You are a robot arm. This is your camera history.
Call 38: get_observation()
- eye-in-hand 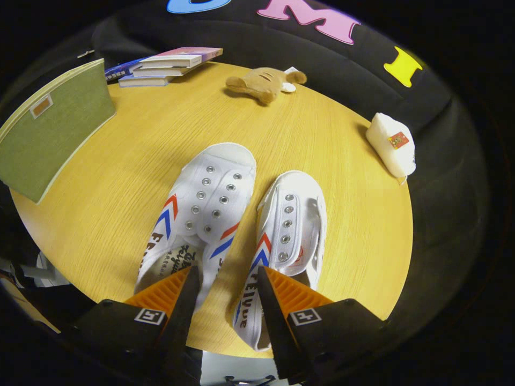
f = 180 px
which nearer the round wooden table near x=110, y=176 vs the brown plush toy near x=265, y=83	round wooden table
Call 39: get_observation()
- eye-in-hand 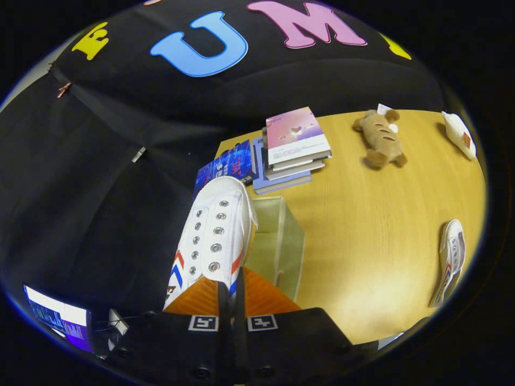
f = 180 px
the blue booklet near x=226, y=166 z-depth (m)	0.526
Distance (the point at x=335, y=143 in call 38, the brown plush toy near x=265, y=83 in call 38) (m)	0.211
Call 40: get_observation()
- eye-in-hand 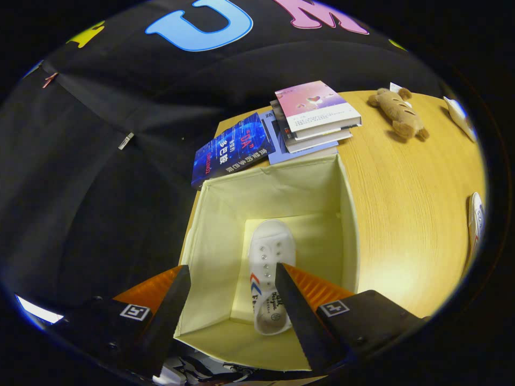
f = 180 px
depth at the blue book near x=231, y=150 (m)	0.405
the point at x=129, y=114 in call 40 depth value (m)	0.556
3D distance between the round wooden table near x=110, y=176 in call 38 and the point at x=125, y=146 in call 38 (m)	0.067
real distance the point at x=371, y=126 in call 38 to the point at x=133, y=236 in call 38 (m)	0.557
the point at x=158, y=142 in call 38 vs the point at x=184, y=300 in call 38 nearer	point at x=184, y=300 in call 38
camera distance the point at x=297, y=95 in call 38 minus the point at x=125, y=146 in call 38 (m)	0.198
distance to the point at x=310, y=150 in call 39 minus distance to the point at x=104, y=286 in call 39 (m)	-0.063
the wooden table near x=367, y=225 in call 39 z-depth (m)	0.317
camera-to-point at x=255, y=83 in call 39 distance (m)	0.521
